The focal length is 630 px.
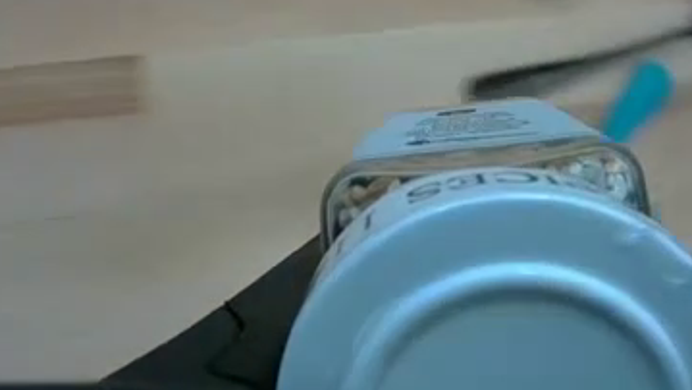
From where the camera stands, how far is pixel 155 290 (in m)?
0.250

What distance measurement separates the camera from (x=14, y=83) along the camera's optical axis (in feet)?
0.782

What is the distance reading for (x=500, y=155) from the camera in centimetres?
7.8

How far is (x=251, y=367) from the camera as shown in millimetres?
65

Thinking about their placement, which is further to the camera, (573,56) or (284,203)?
(573,56)

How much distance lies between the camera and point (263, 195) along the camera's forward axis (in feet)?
0.844

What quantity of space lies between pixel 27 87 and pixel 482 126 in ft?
0.657

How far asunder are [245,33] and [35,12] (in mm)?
75

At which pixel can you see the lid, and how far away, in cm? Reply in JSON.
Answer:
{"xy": [515, 348], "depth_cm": 5.8}

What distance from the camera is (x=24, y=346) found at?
0.242 m

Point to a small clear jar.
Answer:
(494, 261)

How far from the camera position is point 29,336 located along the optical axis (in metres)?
0.242

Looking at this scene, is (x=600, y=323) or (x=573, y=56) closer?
(x=600, y=323)

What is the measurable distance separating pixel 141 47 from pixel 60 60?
29 mm

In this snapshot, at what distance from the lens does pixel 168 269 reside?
0.824 feet

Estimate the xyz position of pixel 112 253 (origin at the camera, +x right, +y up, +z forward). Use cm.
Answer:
(-8.6, -2.1, 24.7)

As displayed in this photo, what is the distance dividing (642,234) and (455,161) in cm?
2.6

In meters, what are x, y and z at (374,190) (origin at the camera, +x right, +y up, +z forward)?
(0.004, 0.001, 0.078)

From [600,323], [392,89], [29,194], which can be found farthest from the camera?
[392,89]
